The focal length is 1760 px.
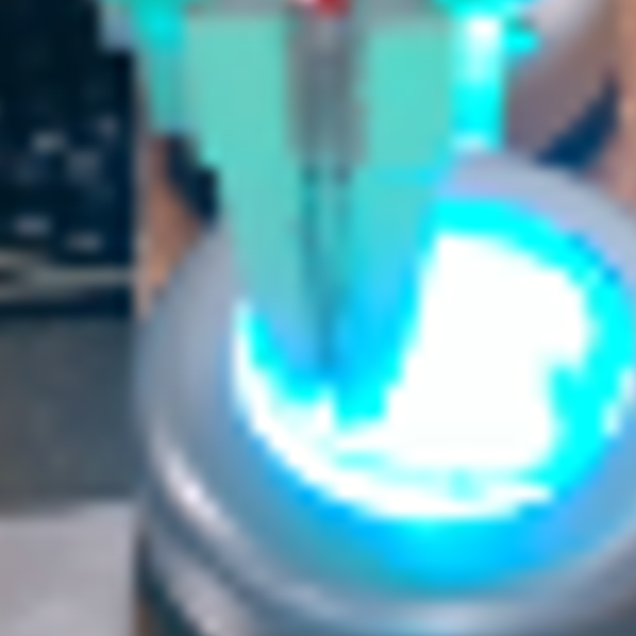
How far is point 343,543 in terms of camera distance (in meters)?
0.177

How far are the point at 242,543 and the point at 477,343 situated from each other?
0.032 m

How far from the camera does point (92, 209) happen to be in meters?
1.823

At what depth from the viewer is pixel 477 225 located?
7.66 inches

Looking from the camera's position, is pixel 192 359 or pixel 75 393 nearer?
pixel 192 359

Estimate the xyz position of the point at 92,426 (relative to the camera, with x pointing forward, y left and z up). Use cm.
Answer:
(180.2, 22.9, -11.1)

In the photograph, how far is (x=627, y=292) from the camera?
0.193 metres

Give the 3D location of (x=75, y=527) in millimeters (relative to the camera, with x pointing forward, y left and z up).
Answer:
(729, 99, -86)

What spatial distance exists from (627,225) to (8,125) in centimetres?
170.5

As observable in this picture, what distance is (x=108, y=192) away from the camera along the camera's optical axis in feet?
5.991

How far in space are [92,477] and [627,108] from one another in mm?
1540

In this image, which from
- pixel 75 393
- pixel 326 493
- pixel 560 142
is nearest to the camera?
pixel 326 493

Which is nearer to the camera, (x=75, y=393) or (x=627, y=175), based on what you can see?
(x=627, y=175)

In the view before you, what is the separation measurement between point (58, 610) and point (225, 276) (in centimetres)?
53.2

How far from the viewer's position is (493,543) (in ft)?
0.576

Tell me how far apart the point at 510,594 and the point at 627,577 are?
13mm

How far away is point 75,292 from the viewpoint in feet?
6.040

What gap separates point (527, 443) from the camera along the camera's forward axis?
17.9cm

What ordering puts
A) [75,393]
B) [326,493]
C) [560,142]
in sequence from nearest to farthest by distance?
[326,493] → [560,142] → [75,393]

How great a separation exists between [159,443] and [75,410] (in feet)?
5.401

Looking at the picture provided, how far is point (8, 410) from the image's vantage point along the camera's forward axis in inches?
71.76

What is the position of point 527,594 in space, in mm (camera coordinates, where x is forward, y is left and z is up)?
(176, -21, -28)

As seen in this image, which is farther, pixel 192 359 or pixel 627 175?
pixel 627 175
